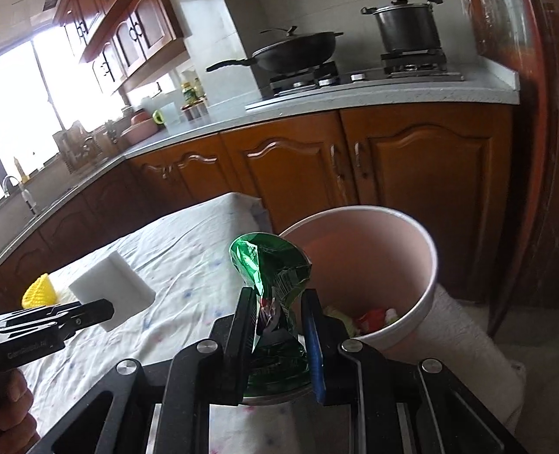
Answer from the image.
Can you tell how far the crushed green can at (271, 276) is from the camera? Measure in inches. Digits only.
4.6
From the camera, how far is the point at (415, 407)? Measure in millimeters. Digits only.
62
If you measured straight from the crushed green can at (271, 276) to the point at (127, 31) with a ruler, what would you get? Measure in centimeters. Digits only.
178.6
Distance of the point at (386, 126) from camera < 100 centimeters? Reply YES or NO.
YES
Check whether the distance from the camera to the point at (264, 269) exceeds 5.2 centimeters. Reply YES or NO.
YES
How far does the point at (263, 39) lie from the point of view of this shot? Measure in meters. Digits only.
1.008
